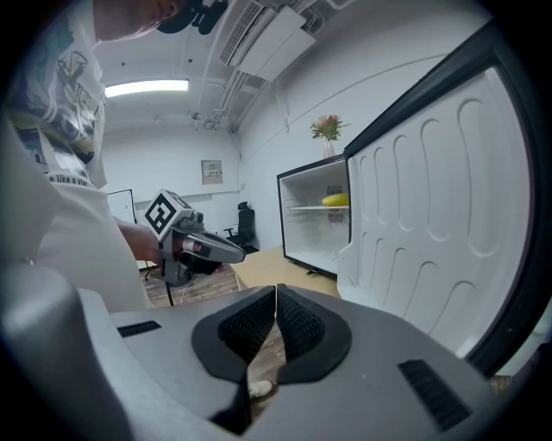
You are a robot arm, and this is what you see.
How far from the spot at (x=271, y=111) is the corn @ (x=335, y=200) (mm)?
roughly 2031 millimetres
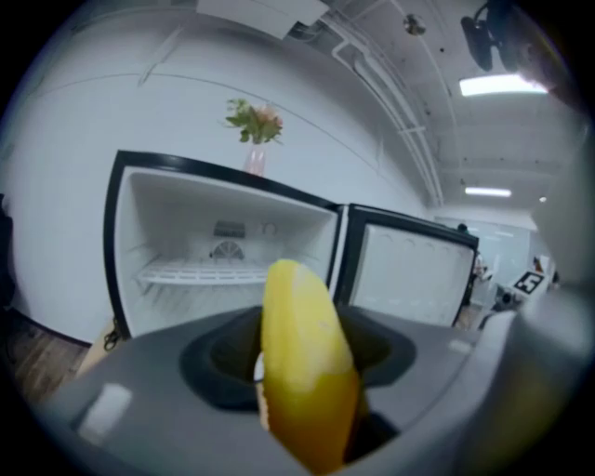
How far from the spot at (x=242, y=176) is the spot at (x=310, y=326) (mm)?
roughly 192 millimetres
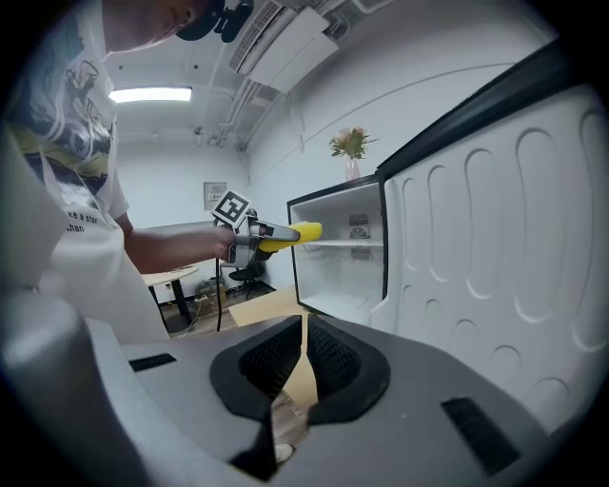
How far from the corn @ (x=308, y=231) is the spot at (x=223, y=180) (mm)?
roughly 2878 millimetres
